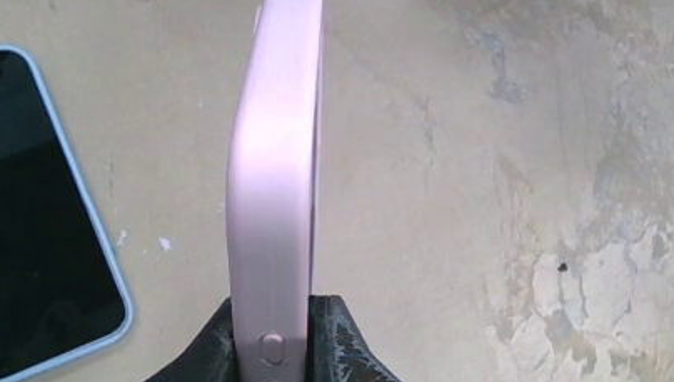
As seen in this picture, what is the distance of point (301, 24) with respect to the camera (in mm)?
126

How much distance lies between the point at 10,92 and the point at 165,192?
0.088 m

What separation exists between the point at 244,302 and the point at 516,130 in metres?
0.422

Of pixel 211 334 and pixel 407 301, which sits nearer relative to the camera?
pixel 211 334

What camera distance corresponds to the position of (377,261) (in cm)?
41.7

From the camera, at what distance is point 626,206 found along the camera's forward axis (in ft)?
1.748

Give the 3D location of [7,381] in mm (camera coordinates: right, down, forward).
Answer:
(-139, 80, 299)

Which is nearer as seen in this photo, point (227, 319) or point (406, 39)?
point (227, 319)

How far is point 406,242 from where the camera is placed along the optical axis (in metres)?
0.430

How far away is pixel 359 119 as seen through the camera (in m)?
0.440

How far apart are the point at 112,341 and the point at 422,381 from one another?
17.7 centimetres

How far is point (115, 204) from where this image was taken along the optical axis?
0.354 m

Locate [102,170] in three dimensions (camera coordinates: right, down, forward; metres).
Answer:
(-0.117, -0.010, 0.355)

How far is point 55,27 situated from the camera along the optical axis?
365mm

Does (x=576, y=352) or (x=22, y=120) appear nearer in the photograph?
(x=22, y=120)

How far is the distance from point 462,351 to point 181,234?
181mm

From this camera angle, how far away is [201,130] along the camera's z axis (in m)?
0.387

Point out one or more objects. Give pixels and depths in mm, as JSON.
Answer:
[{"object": "pink-cased phone", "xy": [274, 185], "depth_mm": 97}]
